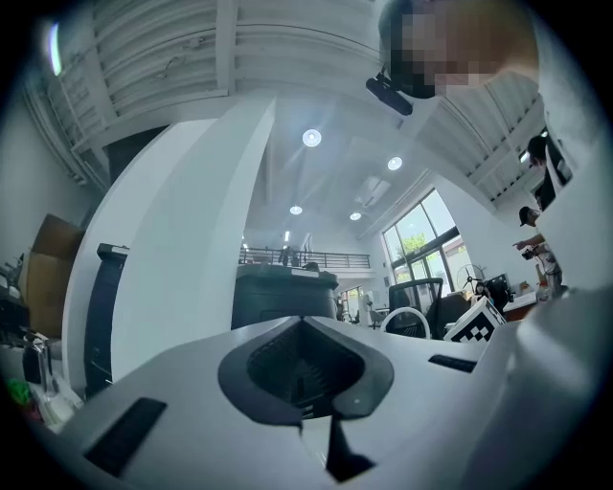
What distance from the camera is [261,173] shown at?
17.070 ft

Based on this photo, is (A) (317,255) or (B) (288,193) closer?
(B) (288,193)

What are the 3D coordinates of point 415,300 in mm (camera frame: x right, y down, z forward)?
(762, 385, 829)

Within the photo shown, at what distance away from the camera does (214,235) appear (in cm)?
26.5

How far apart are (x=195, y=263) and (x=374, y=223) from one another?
7.343 metres

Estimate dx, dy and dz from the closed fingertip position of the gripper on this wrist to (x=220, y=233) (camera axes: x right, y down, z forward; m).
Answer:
(-0.203, -0.081, 0.193)

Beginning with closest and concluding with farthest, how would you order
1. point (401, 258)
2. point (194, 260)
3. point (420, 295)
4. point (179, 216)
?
point (194, 260) < point (179, 216) < point (420, 295) < point (401, 258)

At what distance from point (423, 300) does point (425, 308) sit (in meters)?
0.074

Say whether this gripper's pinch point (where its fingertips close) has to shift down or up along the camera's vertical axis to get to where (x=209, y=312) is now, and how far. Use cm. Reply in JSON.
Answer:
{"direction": "down", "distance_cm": 8.3}

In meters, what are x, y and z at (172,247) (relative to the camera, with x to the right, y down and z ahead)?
(-0.268, 0.005, 0.229)

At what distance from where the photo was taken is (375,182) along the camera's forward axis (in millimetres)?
4900

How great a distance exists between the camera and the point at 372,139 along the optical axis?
1194 mm

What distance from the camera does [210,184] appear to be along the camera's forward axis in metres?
0.313

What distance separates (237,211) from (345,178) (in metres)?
5.467

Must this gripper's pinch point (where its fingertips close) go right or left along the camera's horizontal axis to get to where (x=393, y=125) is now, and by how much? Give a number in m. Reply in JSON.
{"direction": "right", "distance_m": 0.875}

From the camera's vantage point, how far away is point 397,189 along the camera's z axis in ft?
16.461

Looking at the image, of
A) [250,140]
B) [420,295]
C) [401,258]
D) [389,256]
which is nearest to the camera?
[250,140]

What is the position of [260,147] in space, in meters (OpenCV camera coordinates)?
(-0.236, -0.502, 0.641)

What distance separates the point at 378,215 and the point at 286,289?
696.9cm

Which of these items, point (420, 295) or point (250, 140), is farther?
point (420, 295)

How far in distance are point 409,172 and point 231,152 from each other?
6.059m

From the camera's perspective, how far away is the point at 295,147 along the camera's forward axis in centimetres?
423.2

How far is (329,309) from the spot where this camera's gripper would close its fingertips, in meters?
0.606

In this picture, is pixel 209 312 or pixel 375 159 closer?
pixel 209 312

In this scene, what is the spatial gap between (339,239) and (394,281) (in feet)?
10.990

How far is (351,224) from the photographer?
7060 millimetres

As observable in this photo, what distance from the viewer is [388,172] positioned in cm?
445.6
